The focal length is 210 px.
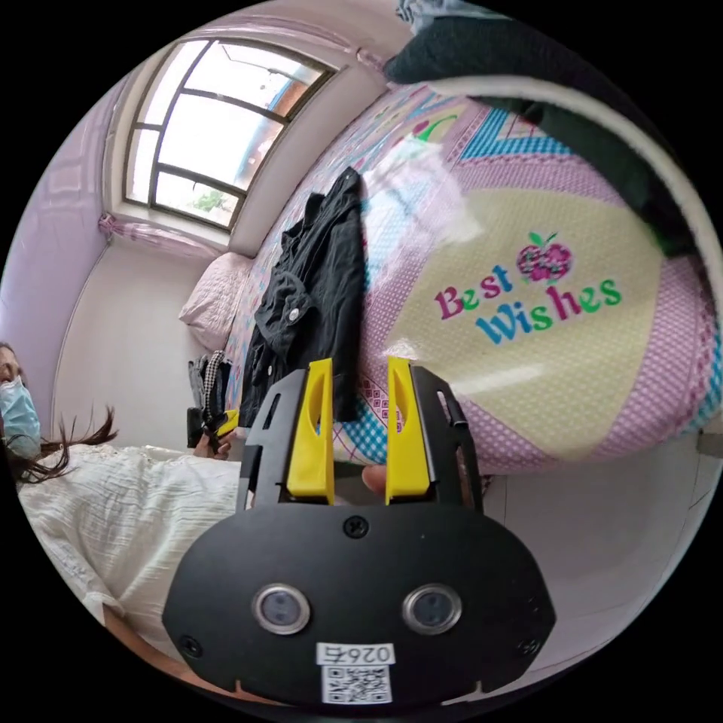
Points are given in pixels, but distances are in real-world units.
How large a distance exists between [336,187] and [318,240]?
21.0cm

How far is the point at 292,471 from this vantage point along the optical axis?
65 millimetres

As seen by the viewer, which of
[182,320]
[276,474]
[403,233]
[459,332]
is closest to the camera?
[276,474]

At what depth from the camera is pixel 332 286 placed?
10.96 inches

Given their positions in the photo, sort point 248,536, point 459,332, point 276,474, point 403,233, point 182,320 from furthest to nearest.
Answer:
1. point 182,320
2. point 403,233
3. point 459,332
4. point 276,474
5. point 248,536

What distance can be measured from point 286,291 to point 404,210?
0.25m

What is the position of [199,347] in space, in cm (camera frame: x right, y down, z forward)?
(-202.0, -23.8, 218.0)

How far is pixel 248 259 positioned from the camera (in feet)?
7.42

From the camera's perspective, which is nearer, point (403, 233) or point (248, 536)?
point (248, 536)

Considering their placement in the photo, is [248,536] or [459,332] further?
[459,332]

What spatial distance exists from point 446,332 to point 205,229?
3.20m

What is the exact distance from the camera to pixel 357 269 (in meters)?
0.27

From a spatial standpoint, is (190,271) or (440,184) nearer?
(440,184)

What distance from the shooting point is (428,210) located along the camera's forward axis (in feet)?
0.67

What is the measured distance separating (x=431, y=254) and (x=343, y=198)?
31.5 centimetres

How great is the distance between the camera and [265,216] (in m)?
1.86

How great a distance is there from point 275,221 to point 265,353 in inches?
92.56

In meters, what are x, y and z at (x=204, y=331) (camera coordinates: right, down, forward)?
(-1.765, -0.390, 1.969)

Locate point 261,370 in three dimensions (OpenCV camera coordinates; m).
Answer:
(-0.210, 0.007, 0.413)

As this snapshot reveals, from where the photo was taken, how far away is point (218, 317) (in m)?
2.00

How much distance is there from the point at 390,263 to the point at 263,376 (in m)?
0.33

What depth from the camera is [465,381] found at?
148mm

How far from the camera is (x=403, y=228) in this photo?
0.23 metres
